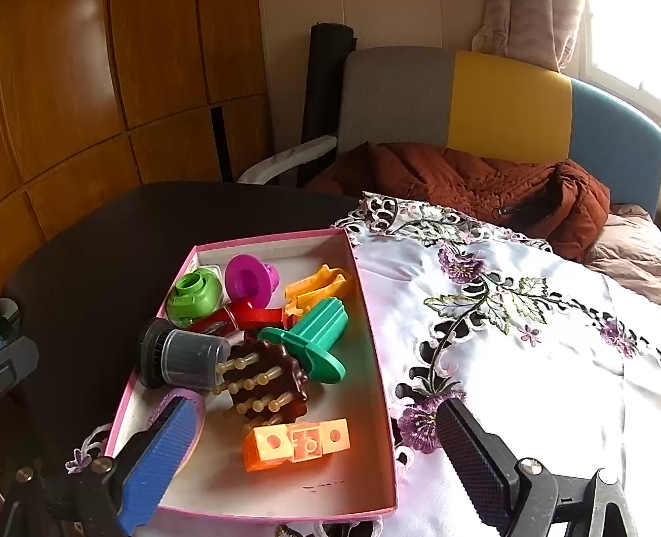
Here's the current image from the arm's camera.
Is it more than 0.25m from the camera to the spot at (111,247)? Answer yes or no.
Yes.
